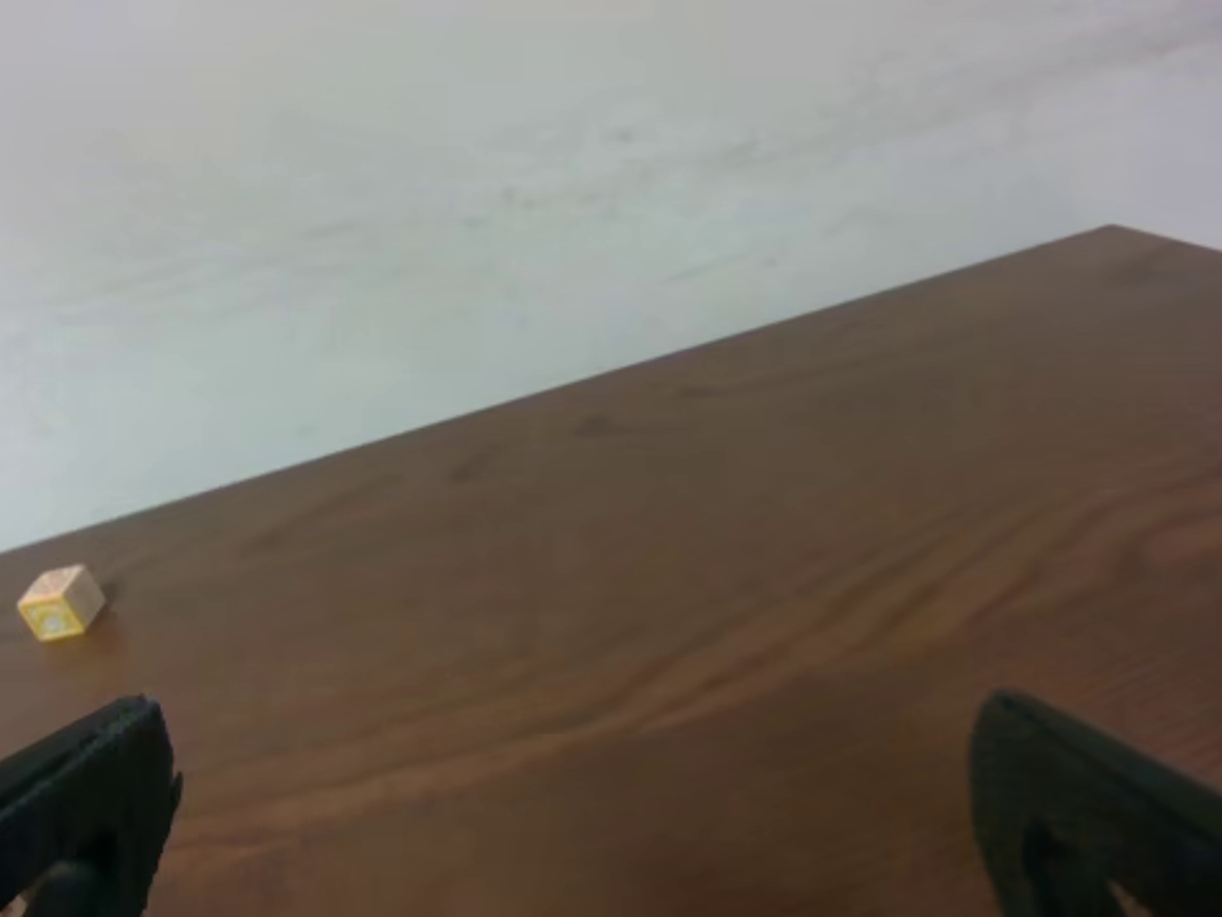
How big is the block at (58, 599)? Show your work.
Physical size: about 4.3 cm
Opposite edges: (43, 573), (79, 632)
Size in pixels = sqrt((79 - 43)^2 + (632 - 573)^2) = 69 px
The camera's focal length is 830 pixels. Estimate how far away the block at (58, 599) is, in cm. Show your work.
Depth = focal length * physical size / size in pixels = 830 * 4.3 / 69 = 51.7 cm
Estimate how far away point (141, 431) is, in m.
0.618
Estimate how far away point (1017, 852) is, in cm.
8.4
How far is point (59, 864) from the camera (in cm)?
8.1
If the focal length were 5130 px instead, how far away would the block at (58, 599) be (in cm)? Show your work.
Depth = focal length * physical size / size in pixels = 5130 * 4.3 / 69 = 319.7 cm
